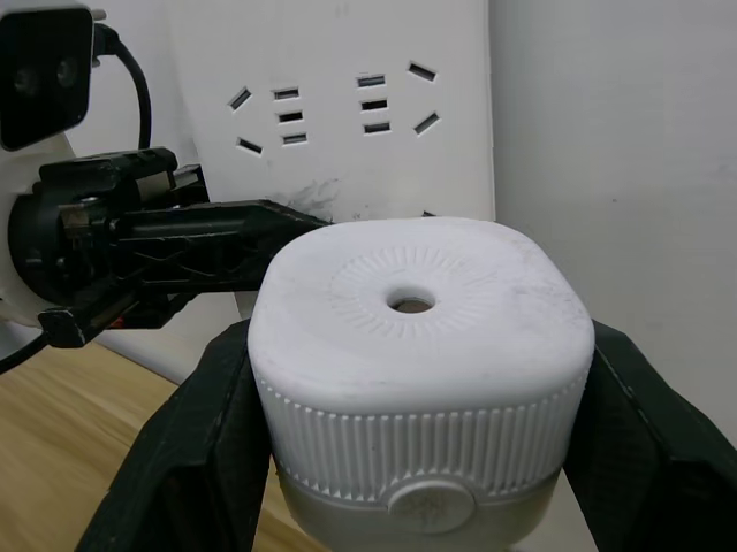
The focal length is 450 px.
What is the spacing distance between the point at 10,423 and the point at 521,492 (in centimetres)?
53.2

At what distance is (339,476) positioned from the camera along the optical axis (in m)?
0.07

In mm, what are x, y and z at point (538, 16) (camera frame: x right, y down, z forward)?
(62, -95, 162)

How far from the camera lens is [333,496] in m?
0.07

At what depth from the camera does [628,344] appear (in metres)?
0.08

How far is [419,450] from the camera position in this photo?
6.3cm

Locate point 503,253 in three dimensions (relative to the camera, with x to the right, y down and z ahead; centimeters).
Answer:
(2.7, -0.4, 8.8)

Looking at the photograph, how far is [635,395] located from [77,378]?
546mm

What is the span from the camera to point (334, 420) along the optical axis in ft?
0.20

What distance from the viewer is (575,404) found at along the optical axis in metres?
0.07

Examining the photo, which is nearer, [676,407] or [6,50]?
[676,407]

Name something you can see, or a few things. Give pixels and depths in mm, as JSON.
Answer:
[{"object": "mosquito repellent heater", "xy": [420, 338], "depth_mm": 68}]

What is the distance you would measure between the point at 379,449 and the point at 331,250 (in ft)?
0.14

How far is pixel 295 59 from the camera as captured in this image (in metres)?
0.12

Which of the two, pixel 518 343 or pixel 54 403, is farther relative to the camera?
pixel 54 403

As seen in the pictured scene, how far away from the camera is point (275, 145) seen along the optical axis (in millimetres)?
138

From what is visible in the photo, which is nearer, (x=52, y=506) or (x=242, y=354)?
(x=242, y=354)

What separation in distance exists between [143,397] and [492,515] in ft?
1.48
